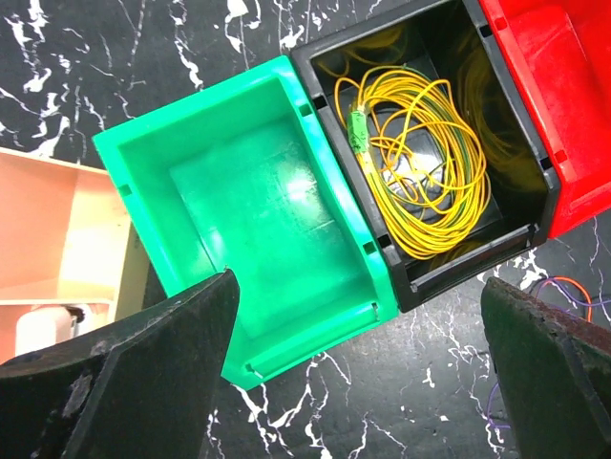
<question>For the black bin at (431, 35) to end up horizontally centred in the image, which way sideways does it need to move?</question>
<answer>Left.</answer>
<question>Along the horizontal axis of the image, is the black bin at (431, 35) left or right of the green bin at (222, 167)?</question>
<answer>Right.</answer>
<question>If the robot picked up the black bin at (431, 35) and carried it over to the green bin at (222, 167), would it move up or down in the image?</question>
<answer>Down.</answer>
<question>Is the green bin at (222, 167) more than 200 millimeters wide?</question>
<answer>No.</answer>
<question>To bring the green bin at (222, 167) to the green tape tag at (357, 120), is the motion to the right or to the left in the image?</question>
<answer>Right.</answer>
